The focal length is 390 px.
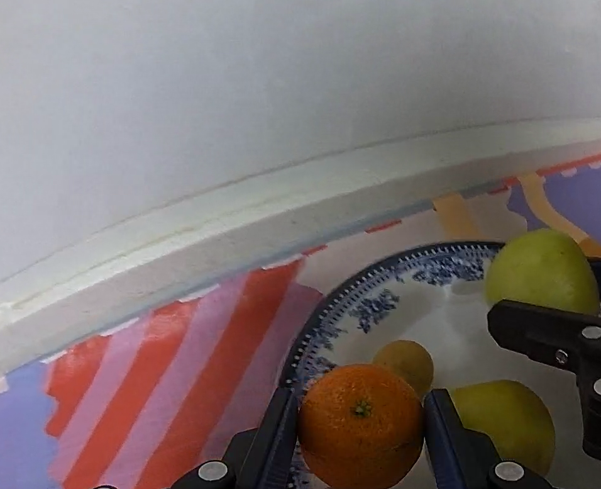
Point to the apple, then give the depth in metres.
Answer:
(541, 270), 0.120 metres

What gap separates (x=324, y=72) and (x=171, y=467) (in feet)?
0.683

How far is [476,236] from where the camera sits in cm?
23.9

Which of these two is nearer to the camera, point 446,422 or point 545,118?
point 446,422

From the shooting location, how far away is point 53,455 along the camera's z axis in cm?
15.2

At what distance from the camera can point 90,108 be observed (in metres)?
0.157

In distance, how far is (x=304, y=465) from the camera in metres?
0.132

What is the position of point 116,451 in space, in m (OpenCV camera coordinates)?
(-0.094, 0.095, 0.154)

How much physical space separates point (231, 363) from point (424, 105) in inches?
7.60

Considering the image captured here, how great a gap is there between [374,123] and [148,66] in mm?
134

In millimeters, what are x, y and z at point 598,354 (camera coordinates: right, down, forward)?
(75, 26, 74)

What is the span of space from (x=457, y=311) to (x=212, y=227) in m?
0.140

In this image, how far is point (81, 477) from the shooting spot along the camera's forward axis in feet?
0.470

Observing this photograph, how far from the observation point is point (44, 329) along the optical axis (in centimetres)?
18.8

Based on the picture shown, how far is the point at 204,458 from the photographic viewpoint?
5.87 inches

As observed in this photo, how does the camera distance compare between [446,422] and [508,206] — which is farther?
[508,206]

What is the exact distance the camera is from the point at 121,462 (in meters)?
0.149

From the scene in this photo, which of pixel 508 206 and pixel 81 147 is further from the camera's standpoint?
pixel 508 206
